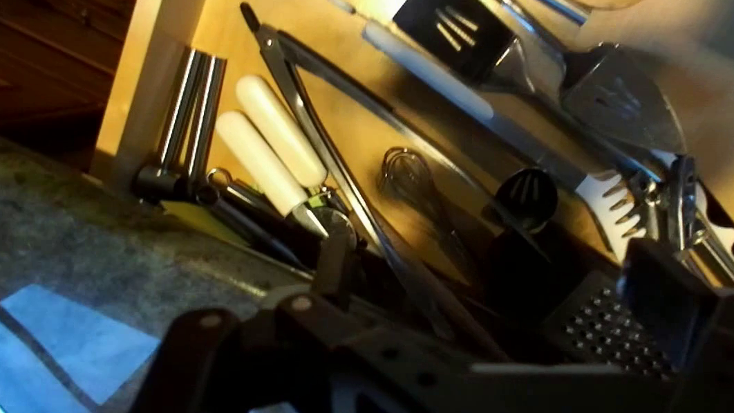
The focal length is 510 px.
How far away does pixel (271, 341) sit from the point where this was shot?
11.3 centimeters

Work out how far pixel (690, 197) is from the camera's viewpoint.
39.9 centimeters

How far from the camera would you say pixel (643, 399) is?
8.7 centimeters

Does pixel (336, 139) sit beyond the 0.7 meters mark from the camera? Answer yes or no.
no

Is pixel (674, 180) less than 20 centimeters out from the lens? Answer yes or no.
no

